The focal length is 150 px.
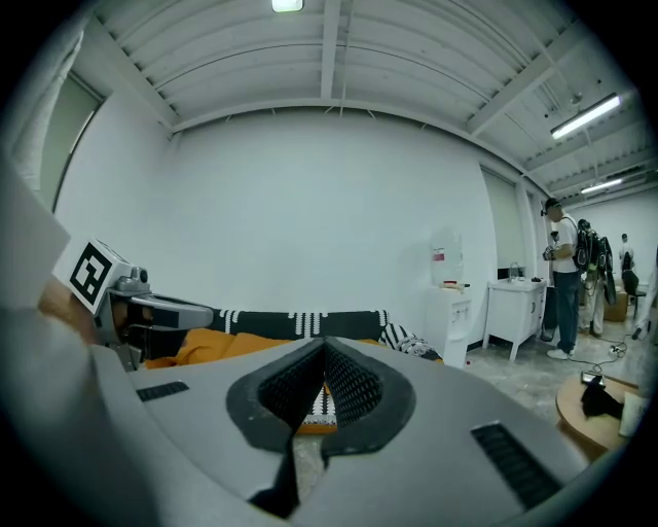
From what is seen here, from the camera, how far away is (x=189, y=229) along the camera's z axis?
4.155 feet

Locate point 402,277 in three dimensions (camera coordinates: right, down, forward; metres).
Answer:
(0.693, 0.165, 1.302)

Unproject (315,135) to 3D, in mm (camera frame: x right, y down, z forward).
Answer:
(-103, -1307, 1394)

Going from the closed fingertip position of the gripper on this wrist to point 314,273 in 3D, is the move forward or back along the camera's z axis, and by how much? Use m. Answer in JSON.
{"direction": "forward", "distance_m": 1.173}

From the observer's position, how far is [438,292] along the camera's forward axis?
1102mm

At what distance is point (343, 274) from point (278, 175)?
1100 mm

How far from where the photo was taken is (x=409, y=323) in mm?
1264

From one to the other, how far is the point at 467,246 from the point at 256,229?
7.121ft

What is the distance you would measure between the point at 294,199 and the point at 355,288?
94.5 centimetres

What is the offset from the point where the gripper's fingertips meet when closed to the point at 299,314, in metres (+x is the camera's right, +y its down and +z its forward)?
(-0.196, 0.393, 1.095)

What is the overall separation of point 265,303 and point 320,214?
35.04 inches

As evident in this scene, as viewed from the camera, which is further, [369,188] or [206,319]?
[369,188]

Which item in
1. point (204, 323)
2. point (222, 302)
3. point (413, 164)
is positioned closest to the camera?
point (204, 323)

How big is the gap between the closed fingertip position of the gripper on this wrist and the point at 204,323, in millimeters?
147

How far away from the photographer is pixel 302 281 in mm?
1270

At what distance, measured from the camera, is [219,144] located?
1357 millimetres

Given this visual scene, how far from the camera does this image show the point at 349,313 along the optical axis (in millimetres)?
1226

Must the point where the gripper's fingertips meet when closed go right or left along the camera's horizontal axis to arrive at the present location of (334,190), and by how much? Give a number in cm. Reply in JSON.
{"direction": "right", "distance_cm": 9.5}

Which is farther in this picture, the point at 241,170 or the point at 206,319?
the point at 241,170

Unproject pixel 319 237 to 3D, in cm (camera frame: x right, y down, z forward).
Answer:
(-4.9, -18.4, 130.6)

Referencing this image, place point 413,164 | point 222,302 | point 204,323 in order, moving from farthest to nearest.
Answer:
point 413,164 > point 222,302 > point 204,323

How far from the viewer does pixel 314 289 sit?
1.267m

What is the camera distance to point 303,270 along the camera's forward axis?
1.278 m

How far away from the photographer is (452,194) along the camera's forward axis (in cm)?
140.0

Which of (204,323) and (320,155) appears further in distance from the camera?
(320,155)

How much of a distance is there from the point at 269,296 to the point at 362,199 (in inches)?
46.65

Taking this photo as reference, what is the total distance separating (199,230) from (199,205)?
0.269 metres
